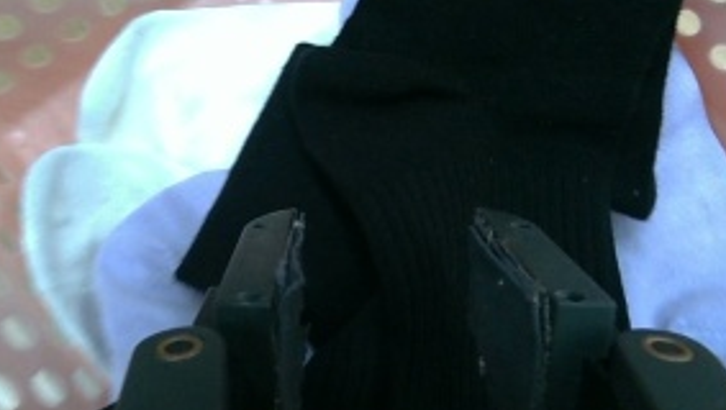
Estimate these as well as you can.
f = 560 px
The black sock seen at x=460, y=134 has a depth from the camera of 0.16 m.
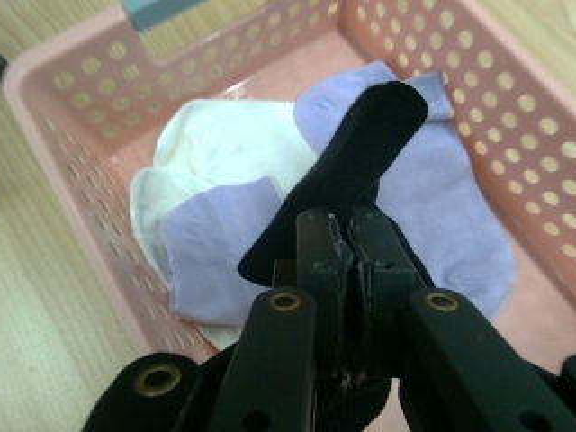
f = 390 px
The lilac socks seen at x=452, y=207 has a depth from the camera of 0.23 m.
